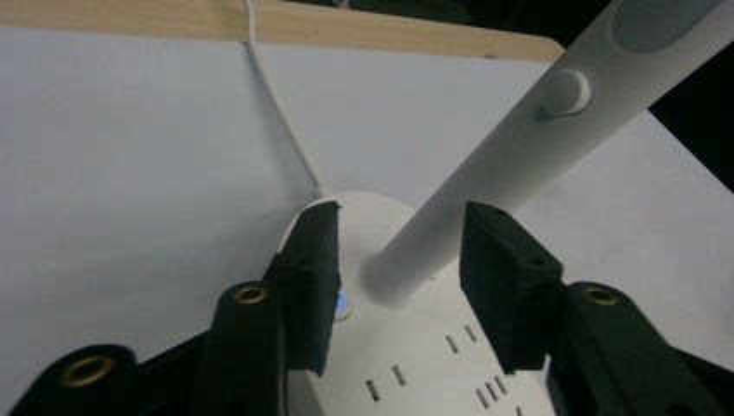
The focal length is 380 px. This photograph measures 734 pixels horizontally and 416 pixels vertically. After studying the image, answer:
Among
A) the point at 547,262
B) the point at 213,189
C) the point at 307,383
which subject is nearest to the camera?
the point at 547,262

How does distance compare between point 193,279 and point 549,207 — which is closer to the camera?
point 193,279

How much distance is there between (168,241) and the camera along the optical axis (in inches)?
6.70

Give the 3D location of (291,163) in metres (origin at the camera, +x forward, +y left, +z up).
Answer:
(0.224, 0.045, 0.026)

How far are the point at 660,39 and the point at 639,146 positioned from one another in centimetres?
49.2

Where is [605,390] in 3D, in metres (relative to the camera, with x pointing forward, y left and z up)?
(0.052, -0.033, -0.025)

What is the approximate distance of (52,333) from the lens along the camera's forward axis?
136 mm

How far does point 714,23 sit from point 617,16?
1.5cm

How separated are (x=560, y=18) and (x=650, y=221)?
3.803 feet

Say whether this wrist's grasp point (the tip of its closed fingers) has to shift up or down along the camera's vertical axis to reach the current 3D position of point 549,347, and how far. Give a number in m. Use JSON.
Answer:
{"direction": "down", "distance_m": 0.020}

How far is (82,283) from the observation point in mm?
148

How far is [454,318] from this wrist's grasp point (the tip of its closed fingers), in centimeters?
7.9

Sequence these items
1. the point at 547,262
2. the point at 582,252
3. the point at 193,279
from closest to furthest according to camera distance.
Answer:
the point at 547,262 → the point at 193,279 → the point at 582,252

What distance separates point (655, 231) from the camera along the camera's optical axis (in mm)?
364

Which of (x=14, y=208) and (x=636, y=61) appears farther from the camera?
(x=14, y=208)

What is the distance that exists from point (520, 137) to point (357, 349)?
0.322ft

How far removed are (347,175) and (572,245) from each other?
0.628ft

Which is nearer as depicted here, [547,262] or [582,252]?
[547,262]

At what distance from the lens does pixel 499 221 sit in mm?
87

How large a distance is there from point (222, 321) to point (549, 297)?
0.196ft

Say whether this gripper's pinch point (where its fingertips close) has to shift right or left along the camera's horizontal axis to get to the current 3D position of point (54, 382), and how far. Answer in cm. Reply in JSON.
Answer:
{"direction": "left", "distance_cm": 5.4}

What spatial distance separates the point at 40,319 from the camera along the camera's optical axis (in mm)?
137

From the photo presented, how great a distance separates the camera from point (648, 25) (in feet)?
0.23

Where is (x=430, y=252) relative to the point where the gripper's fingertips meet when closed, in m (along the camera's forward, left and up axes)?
(0.013, -0.012, -0.007)

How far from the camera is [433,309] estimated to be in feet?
0.56

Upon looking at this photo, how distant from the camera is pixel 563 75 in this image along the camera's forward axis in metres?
0.08

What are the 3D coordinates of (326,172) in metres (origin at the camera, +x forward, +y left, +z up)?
(0.233, 0.025, 0.022)
